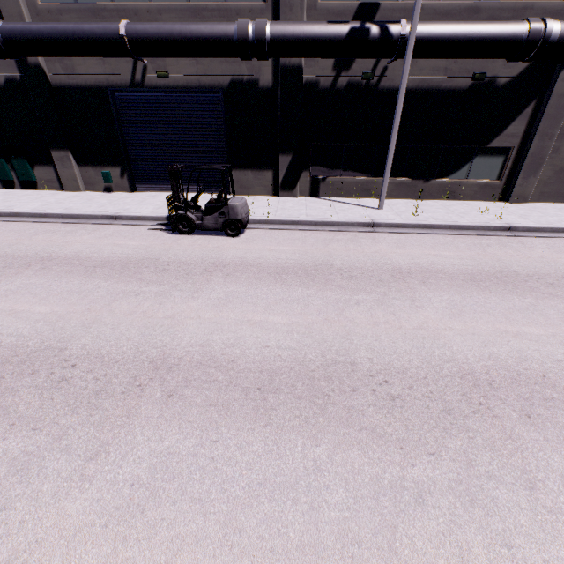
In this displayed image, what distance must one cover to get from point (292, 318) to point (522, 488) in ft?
12.8

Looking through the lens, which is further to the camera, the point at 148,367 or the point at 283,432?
the point at 148,367

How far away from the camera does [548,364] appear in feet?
15.5

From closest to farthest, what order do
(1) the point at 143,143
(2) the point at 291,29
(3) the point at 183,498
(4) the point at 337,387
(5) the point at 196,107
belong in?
(3) the point at 183,498, (4) the point at 337,387, (2) the point at 291,29, (5) the point at 196,107, (1) the point at 143,143

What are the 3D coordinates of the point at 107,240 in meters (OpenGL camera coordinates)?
(-5.85, 1.40, -9.43)

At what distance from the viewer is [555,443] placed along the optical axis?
3551 mm

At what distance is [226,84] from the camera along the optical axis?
1205cm

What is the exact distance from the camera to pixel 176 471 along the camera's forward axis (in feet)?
10.5

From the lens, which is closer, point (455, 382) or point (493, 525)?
point (493, 525)

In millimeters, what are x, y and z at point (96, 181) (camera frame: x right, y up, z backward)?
(-9446, 5138, -14359)

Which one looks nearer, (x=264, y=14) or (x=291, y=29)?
(x=291, y=29)

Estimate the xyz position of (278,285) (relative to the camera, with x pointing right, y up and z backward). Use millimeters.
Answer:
(-76, -76, -6949)

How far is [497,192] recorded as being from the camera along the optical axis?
13.6 metres

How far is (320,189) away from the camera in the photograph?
45.8 feet

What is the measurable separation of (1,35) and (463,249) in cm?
1821

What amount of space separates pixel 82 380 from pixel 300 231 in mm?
7918

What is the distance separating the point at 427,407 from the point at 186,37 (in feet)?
44.2

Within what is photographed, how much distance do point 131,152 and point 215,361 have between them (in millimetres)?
13500

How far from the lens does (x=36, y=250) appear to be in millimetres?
8594

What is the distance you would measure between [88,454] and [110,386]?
40.5 inches

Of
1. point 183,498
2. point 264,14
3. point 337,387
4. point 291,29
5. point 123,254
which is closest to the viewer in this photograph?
point 183,498

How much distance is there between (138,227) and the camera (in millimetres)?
10562

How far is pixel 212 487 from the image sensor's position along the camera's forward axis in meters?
3.08
